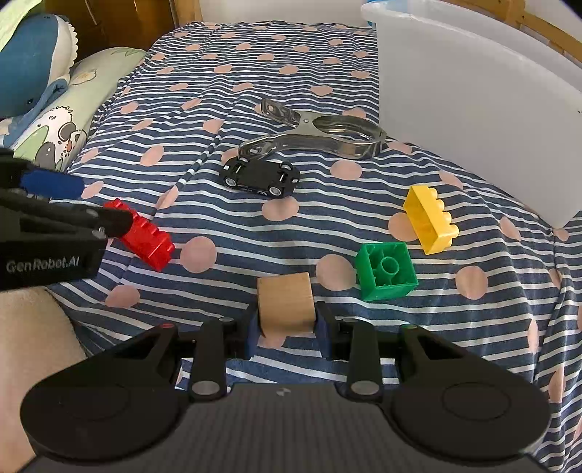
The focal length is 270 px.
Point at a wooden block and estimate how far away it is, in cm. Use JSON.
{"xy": [286, 307], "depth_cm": 12.6}
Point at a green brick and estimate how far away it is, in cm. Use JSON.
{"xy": [385, 271], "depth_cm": 14.7}
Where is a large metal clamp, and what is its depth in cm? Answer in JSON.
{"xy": [320, 136], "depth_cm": 22.1}
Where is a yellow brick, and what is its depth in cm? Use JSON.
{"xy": [430, 218], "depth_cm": 16.3}
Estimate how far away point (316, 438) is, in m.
0.041
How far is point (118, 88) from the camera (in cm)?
31.9
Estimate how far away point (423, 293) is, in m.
0.156
